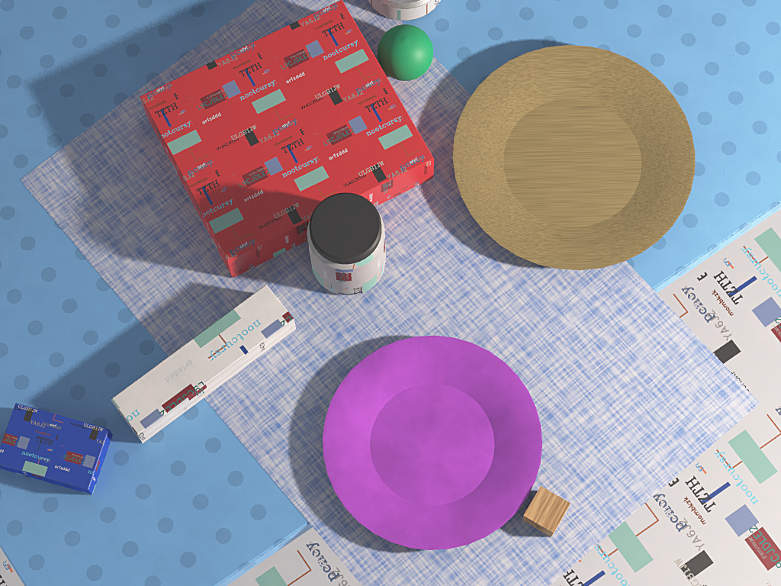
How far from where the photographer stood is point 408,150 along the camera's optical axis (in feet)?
5.942

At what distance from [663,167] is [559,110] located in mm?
121

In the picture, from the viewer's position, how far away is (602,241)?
1.824m

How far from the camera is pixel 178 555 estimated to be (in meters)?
1.745

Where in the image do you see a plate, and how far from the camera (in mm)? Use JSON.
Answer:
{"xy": [573, 157], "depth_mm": 1860}

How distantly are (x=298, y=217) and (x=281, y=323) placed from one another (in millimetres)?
105

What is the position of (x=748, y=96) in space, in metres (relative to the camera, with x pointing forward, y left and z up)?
(1.884, -0.364, 0.200)

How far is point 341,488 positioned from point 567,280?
1.002ft

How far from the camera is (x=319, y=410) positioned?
5.861ft

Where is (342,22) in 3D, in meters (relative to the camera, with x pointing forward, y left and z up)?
(1.854, 0.048, 0.271)

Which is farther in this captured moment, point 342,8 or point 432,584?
point 342,8

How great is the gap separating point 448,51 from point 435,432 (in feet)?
1.319

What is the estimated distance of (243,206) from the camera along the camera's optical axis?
5.888ft

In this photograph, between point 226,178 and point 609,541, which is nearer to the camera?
point 226,178

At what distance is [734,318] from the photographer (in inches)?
98.50

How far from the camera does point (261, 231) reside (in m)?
1.787

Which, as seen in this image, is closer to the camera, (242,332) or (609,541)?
(242,332)

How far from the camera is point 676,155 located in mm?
1847
